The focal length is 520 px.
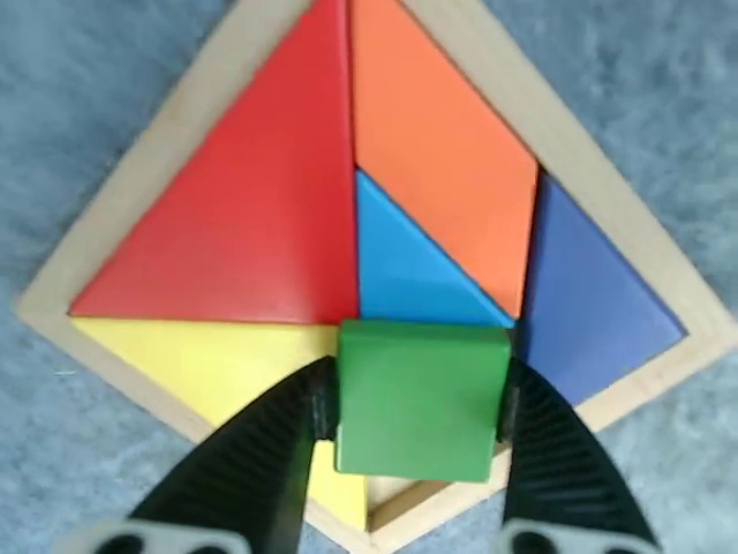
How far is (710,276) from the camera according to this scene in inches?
4.65

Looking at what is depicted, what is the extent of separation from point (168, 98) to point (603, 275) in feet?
0.312

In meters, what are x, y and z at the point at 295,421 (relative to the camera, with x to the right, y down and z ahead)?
(-0.017, 0.027, 0.099)

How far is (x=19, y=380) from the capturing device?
14.6cm

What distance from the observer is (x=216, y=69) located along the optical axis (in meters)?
0.097

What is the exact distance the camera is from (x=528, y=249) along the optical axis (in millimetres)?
110

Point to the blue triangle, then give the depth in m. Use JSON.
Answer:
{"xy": [403, 271], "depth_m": 0.112}

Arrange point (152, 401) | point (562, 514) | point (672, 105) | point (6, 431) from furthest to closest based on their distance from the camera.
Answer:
point (6, 431), point (152, 401), point (672, 105), point (562, 514)

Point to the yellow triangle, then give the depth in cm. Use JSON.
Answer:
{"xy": [220, 369], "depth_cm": 12.8}

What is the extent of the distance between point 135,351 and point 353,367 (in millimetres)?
56

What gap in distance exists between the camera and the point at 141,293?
11.9 centimetres

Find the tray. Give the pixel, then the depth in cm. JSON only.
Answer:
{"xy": [149, 174], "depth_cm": 10.7}

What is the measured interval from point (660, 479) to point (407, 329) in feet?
0.300

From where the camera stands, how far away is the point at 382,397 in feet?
0.372

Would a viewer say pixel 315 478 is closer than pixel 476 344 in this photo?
No

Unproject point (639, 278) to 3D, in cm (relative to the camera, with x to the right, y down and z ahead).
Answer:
(5.5, 0.0, 11.2)

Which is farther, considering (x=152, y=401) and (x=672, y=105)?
(x=152, y=401)

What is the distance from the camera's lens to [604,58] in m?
0.100

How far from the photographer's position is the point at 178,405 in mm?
134

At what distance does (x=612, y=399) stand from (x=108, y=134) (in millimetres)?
130

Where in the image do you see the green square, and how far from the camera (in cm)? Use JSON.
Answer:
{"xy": [422, 398], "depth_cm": 11.3}

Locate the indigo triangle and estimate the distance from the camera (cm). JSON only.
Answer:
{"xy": [588, 301], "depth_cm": 11.4}
